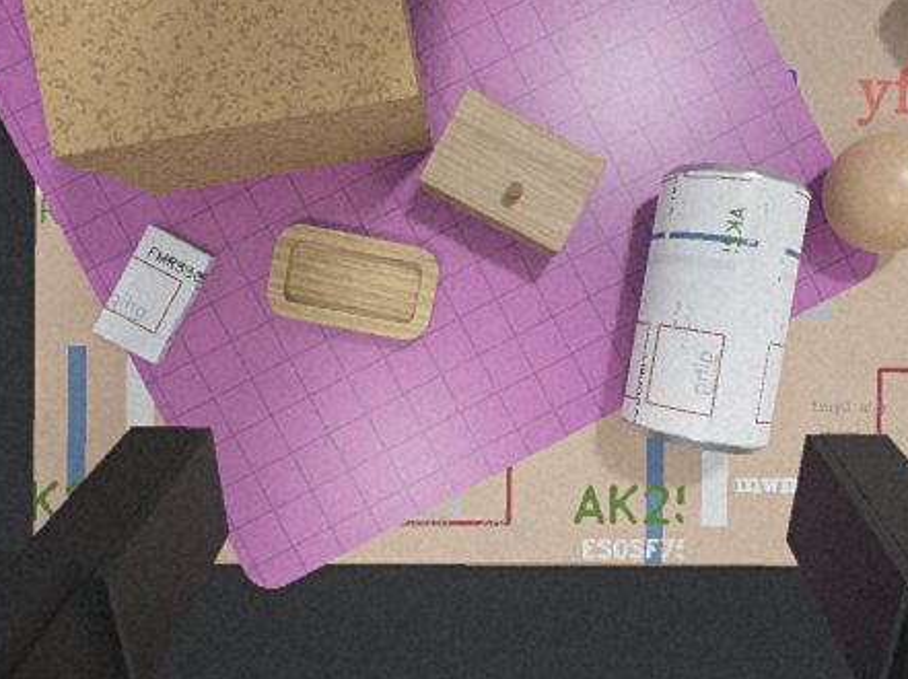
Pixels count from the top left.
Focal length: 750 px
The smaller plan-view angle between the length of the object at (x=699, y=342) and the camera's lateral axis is 80°.
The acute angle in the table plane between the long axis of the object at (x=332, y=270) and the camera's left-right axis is 11°.
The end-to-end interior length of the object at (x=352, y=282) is 0.064 m.
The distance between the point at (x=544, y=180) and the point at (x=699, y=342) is 0.100 m.
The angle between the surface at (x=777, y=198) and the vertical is 74°.
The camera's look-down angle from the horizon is 87°.
